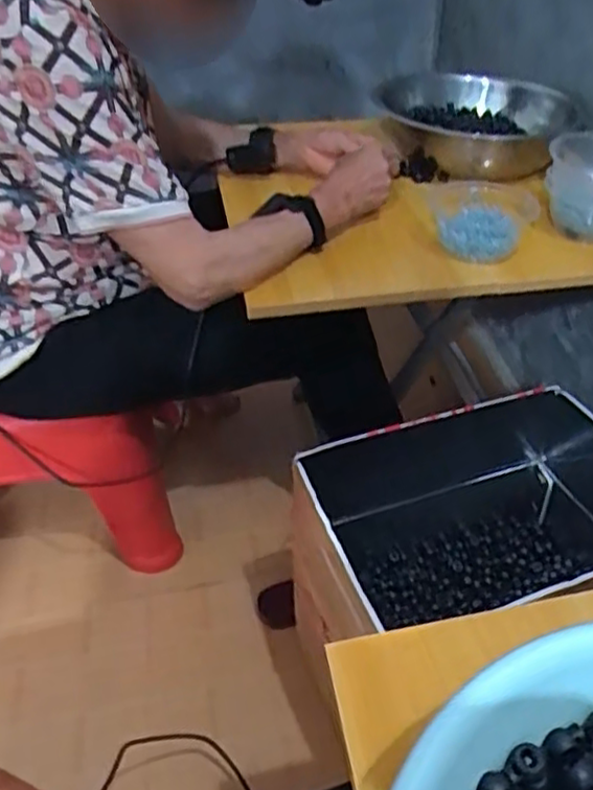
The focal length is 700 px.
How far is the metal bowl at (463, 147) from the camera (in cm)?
116.1
